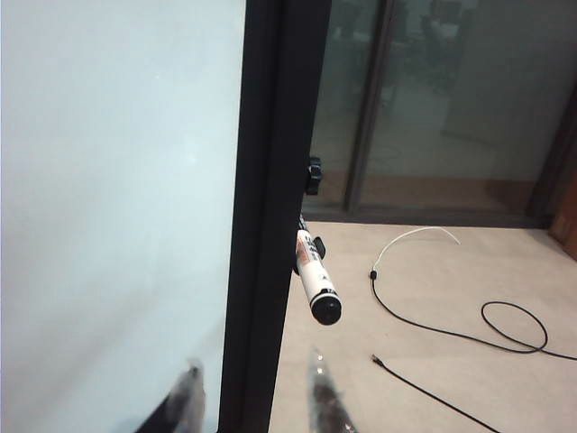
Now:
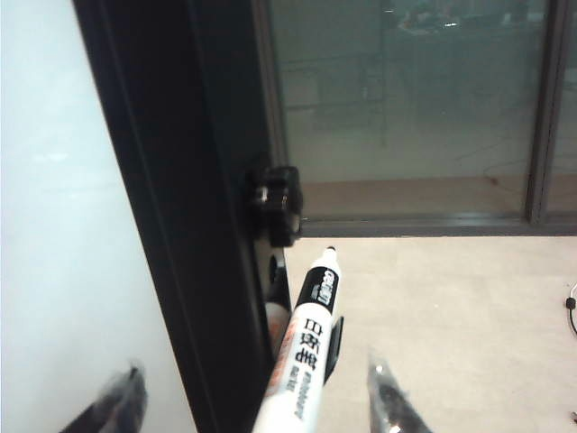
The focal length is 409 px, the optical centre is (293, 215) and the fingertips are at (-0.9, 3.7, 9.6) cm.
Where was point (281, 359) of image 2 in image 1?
[302, 251]
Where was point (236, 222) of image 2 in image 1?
[305, 181]
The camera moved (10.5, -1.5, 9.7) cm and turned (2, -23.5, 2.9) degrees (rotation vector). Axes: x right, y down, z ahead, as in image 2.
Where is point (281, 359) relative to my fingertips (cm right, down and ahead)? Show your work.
Match in image 1: (302, 251)
Lens distortion: small
With the camera's turn undone = (302, 251) rotated by (-2, 23.5, -2.9) degrees = (485, 265)
Shift in x = 485 - 281 = 204 px
Pixels from centre = 485 - 293 = 192 px
Depth = (focal length * move right - pixels from centre * move ahead) / shift = (409 * 10.5 - 192 * 9.7) / 204 = (4294.5 - 1862.4) / 204 = 2432.1 / 204 = 11.9 cm
Right of the camera = (x - centre x) * depth / focal length = (281 - 293) * 11.9 / 409 = -0.3 cm
Down from the camera = (y - centre y) * depth / focal length = (359 - 215) * 11.9 / 409 = 4.2 cm
Offset = (right, down, depth) - fingertips = (-0.3, 4.2, 11.9) - (-0.9, 3.7, 9.6) = (0.6, 0.5, 2.3) cm
Between the fingers? no
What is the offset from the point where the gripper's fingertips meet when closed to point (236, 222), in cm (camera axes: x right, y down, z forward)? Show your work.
Match in image 1: (305, 181)
Lens distortion: small
With the camera's turn undone = (305, 181) rotated by (-2, 23.5, -2.9) degrees = (483, 188)
Shift in x = 483 - 236 = 247 px
Pixels from centre = 483 - 293 = 190 px
Depth = (focal length * move right - pixels from centre * move ahead) / shift = (409 * 10.5 - 190 * 9.7) / 247 = (4294.5 - 1843) / 247 = 2451.5 / 247 = 9.9 cm
Right of the camera = (x - centre x) * depth / focal length = (236 - 293) * 9.9 / 409 = -1.4 cm
Down from the camera = (y - centre y) * depth / focal length = (222 - 215) * 9.9 / 409 = 0.2 cm
Offset = (right, down, depth) - fingertips = (-1.4, 0.2, 9.9) - (-0.9, 3.7, 9.6) = (-0.5, -3.5, 0.3) cm
Between the fingers? no
